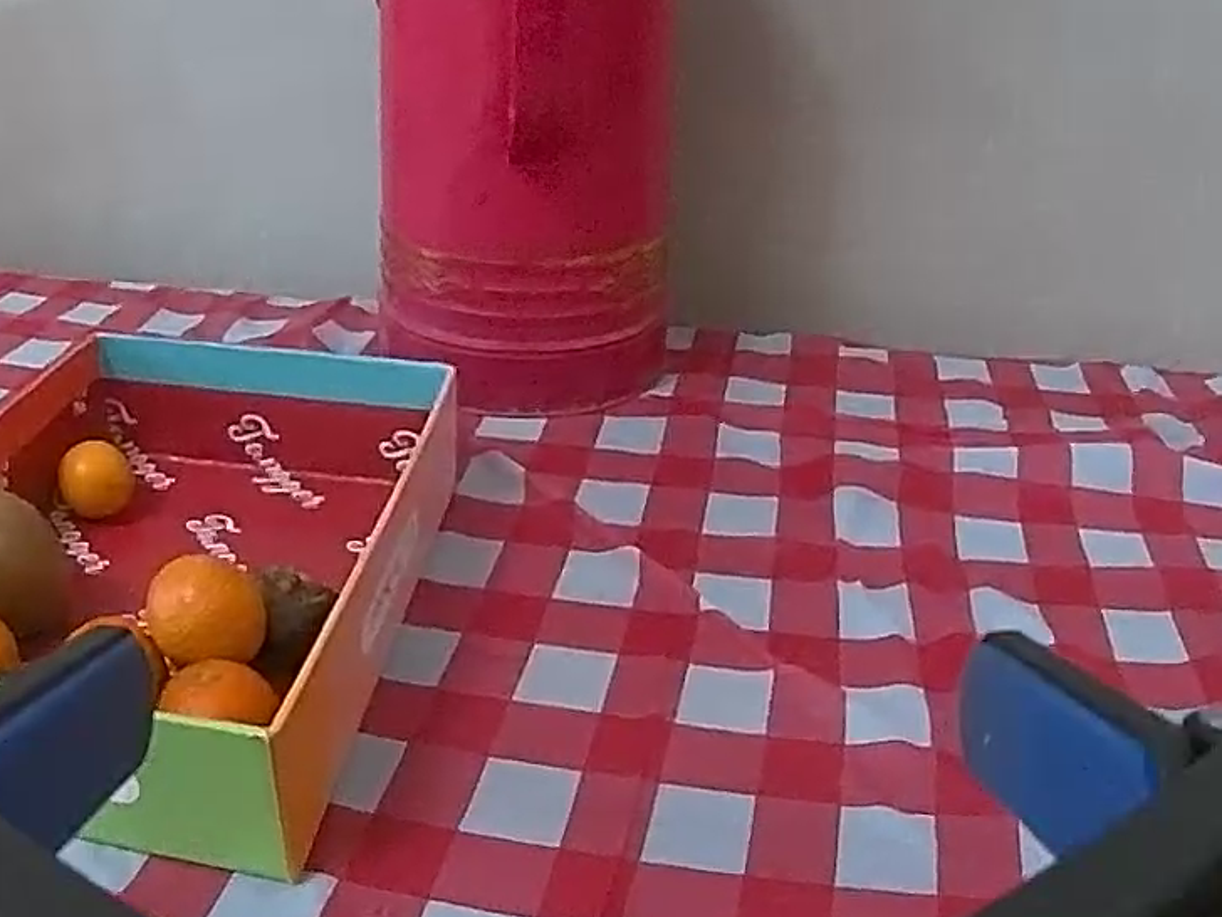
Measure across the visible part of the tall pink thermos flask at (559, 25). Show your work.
True size ≈ 13.6 cm
Endpoints: (380, 25), (670, 25)
Size in the image = 670 − 380 = 290 px
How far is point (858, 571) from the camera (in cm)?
48.1
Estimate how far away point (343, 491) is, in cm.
52.7
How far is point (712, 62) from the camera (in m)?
0.682
